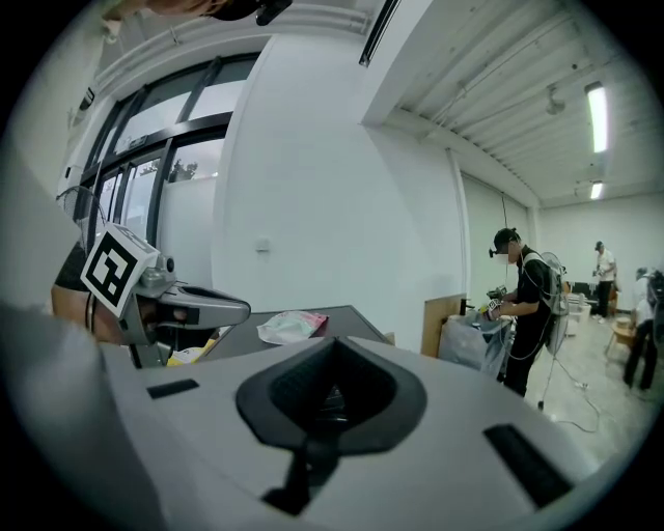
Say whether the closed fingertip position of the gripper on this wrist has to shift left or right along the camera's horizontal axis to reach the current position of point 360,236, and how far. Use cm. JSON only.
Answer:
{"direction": "right", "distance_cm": 19.7}

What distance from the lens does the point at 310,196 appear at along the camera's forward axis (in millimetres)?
1102

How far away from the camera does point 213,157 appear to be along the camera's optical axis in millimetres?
1230

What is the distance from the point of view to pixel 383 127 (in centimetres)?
123.6

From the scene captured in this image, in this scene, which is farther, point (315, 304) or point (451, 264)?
point (451, 264)

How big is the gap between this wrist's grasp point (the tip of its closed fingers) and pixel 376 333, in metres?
0.49

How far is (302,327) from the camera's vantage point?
46.5 centimetres

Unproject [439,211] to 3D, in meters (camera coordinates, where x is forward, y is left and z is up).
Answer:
(1.377, -1.048, 0.525)

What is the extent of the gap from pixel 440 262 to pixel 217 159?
8.349 feet

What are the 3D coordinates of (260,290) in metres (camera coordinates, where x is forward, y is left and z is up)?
(1.037, 0.531, -0.200)

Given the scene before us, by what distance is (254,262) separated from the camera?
3.370ft

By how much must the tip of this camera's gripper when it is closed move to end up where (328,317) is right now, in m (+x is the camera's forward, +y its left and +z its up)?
(0.598, 0.028, -0.204)

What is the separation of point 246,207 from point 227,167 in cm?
39.2

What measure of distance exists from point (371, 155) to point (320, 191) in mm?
609

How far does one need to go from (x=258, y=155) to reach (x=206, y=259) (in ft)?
3.38

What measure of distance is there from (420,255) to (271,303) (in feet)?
4.30

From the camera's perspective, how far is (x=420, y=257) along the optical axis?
1321mm

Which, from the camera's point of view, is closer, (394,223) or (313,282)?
(313,282)

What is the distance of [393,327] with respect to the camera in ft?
4.19

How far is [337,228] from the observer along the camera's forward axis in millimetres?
1148

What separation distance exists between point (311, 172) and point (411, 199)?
35.61 inches

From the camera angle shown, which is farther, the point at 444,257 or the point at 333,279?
the point at 444,257

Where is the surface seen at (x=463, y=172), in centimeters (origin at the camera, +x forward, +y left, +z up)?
(167.9, -181.4, 128.7)

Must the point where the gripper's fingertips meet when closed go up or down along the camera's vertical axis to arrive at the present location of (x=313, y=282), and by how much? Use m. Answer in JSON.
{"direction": "down", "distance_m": 0.091}

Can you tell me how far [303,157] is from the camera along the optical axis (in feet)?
3.55
